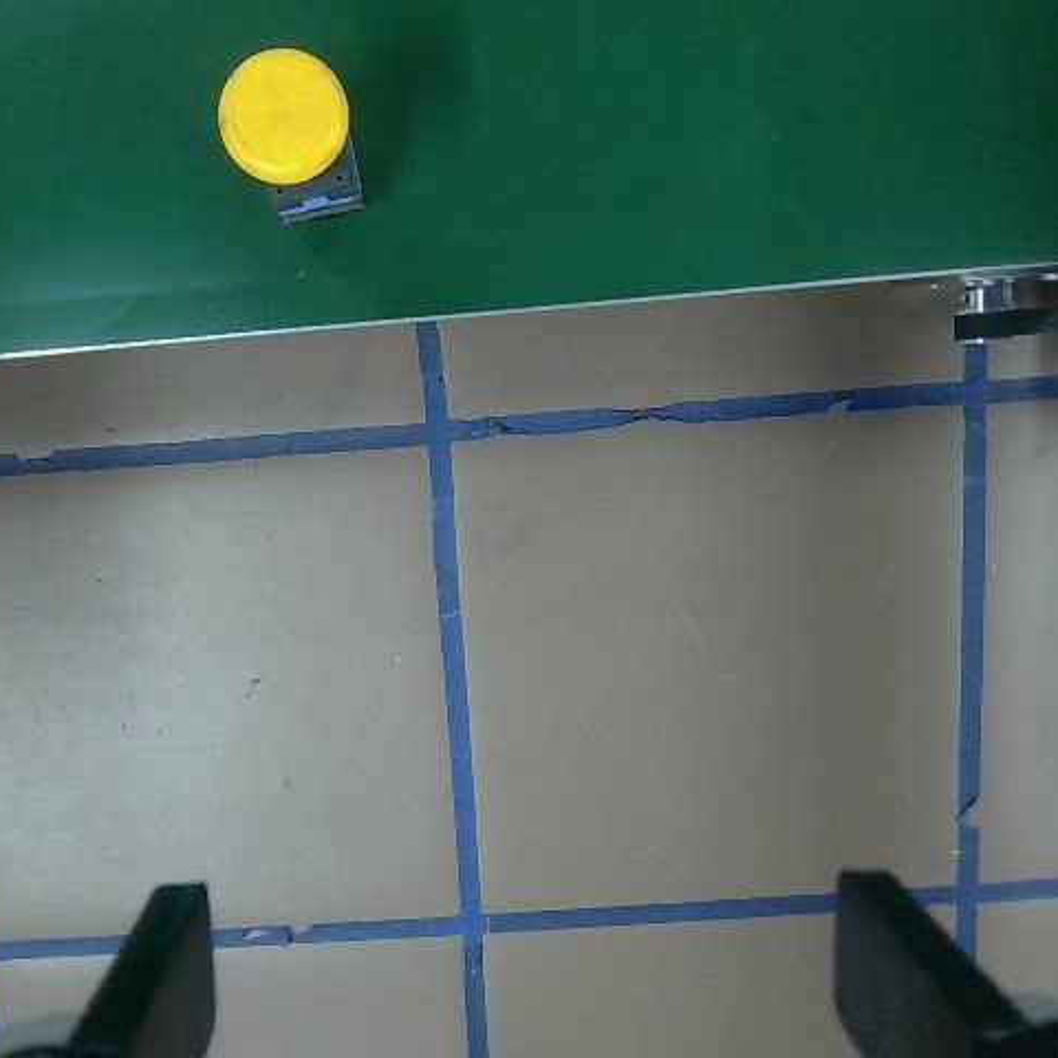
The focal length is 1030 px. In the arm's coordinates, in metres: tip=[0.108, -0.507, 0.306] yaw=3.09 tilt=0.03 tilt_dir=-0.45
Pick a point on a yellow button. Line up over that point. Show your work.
Yellow button: pixel (283, 117)
Where the gripper would land: (485, 586)
Gap right in the picture: about -0.064 m
Gap up in the picture: about 0.173 m
Picture right, in the arm's axes = (cos(yaw), sin(yaw)) = (cos(3.09), sin(3.09)) = (-0.999, 0.052)
Picture up, in the arm's axes = (-sin(yaw), cos(yaw)) = (-0.052, -0.999)
Move = gap right * picture right + gap up * picture up = -0.064 * (-0.999, 0.052) + 0.173 * (-0.052, -0.999) = (0.055, -0.176) m
New position = tip + move = (0.108, -0.507) + (0.055, -0.176) = (0.163, -0.683) m
Distance to move = sqrt(0.055^2 + (-0.176)^2) = 0.184 m
Lined up already (within 0.02 m)? 0.184 >= 0.02, so no
